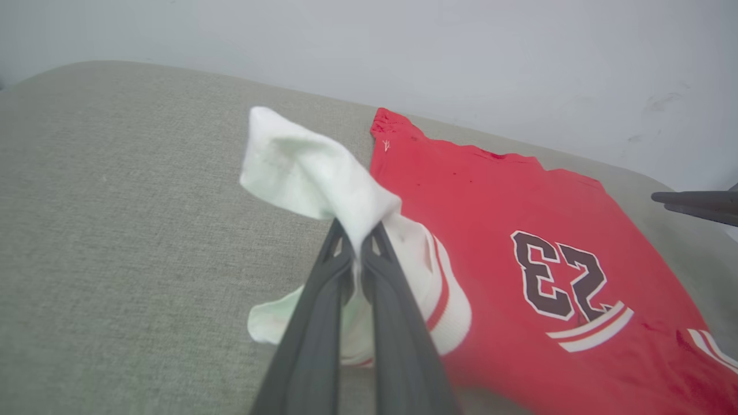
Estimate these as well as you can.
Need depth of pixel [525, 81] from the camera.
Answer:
Around 22.6 in.
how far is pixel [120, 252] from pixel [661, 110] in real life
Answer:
It's about 39.3 in.
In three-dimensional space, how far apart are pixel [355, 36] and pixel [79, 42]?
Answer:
Around 20.2 in, point to point.
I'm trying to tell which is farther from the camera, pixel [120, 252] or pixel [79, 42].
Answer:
Pixel [79, 42].
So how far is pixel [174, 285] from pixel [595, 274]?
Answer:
It's about 13.3 in.
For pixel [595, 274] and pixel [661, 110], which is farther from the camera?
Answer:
Pixel [661, 110] is the more distant one.
